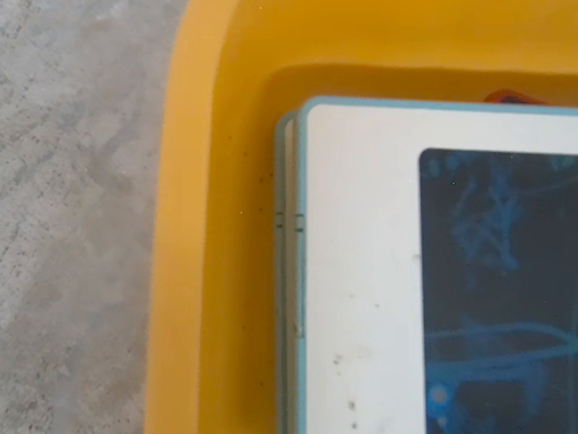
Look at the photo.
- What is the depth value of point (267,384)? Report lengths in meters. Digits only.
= 0.155
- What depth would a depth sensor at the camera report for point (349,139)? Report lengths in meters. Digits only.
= 0.143
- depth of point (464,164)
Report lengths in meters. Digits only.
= 0.147
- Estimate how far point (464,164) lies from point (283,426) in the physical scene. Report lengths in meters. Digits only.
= 0.075
